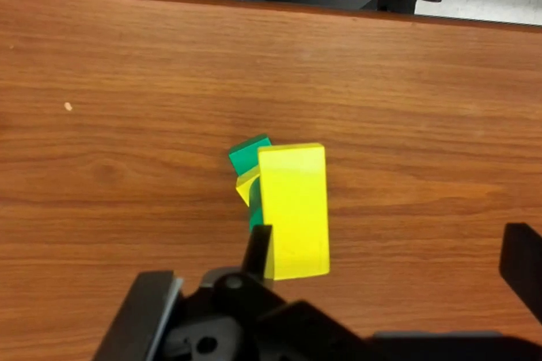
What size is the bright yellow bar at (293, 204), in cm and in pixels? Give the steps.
Physical size ~ 5.6 cm
Edges: (290, 145), (298, 277)
Size in the image = sqrt((298 - 290)**2 + (277 - 145)**2) = 132 px
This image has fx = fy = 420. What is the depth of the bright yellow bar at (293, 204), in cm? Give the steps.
Depth = focal length * physical size / size in the image = 420 * 5.6 / 132 = 17.8 cm
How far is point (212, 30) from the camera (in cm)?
28.2
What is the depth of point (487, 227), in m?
0.345
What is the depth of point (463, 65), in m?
0.310
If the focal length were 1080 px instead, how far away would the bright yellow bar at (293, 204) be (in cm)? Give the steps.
Depth = focal length * physical size / size in the image = 1080 * 5.6 / 132 = 45.8 cm
